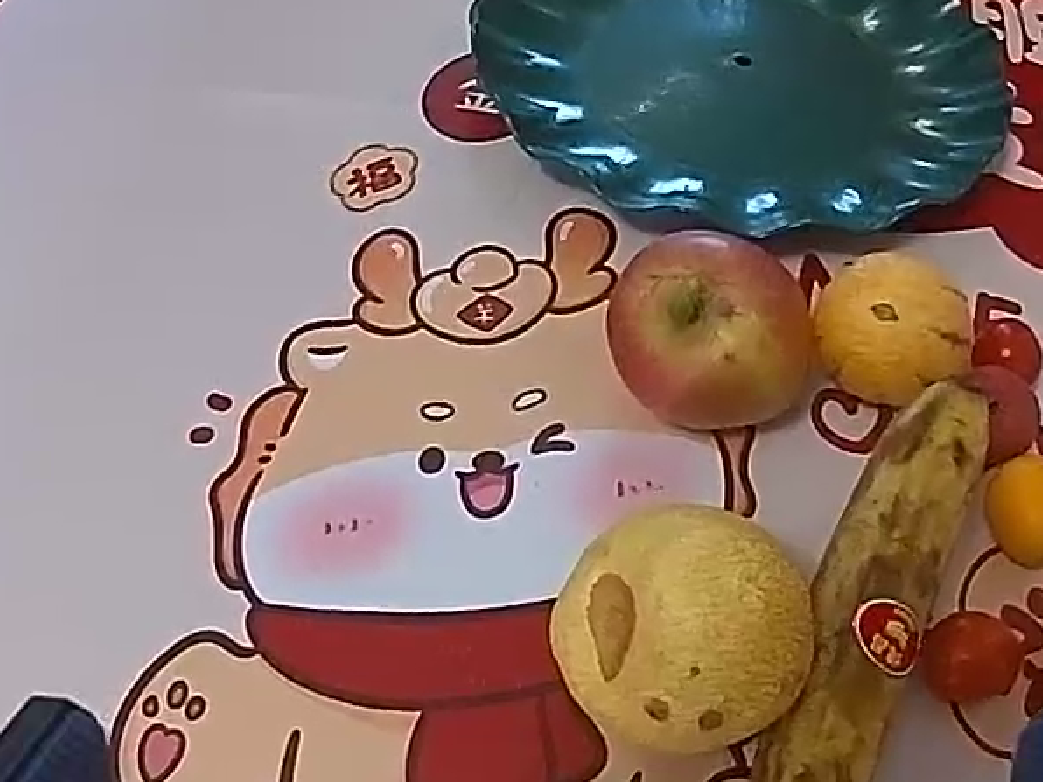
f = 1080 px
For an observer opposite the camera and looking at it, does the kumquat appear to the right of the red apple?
no
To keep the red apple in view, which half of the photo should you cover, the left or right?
left
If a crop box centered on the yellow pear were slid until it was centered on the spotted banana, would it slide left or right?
right
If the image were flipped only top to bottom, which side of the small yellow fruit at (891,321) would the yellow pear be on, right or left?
left
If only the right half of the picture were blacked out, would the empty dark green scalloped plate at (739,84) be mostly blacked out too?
yes
